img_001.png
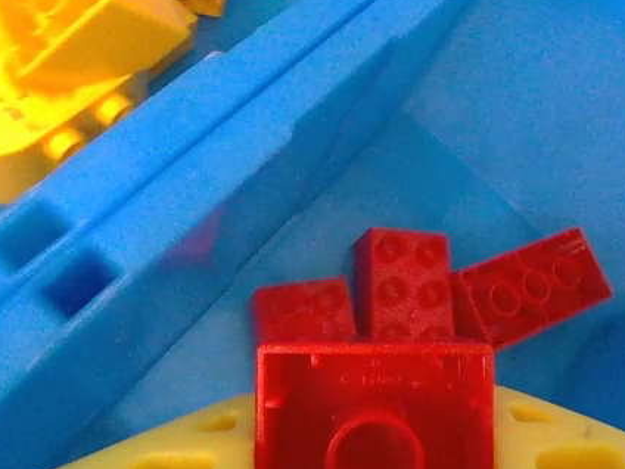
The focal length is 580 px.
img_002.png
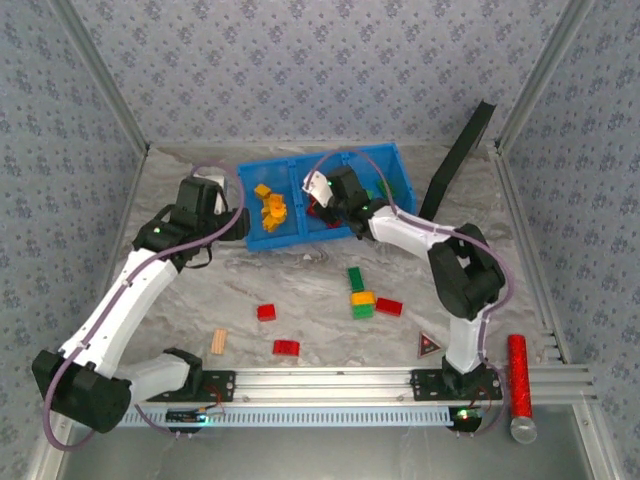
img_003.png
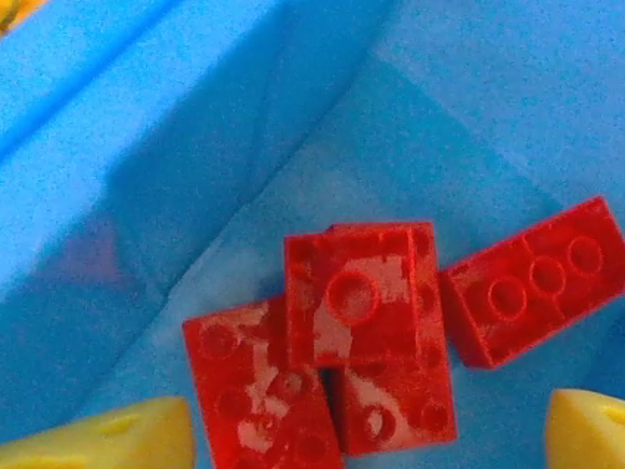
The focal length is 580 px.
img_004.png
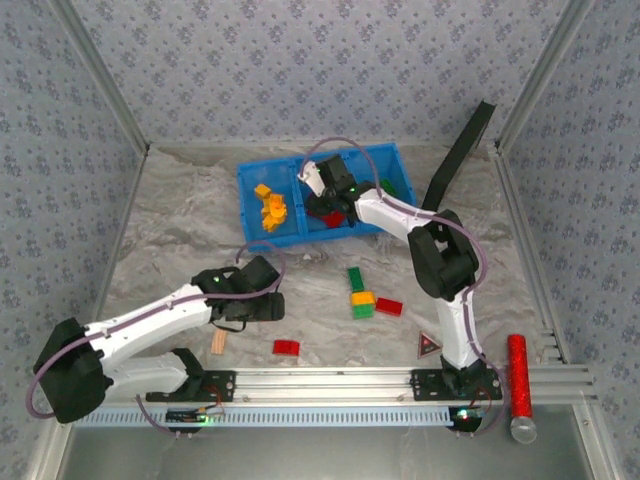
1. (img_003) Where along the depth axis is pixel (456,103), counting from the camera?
19.6 cm from the camera.
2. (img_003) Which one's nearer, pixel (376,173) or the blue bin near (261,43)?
That's the blue bin near (261,43).
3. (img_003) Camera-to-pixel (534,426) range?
Pixel (534,426) sits about 18.5 cm away.
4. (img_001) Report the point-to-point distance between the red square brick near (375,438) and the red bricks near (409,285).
approx 14.2 cm
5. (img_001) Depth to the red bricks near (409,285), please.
Looks like 20.6 cm.
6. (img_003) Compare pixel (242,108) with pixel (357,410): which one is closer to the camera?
Pixel (242,108) is nearer the lens.
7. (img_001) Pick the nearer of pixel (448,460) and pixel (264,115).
Looks like pixel (448,460).
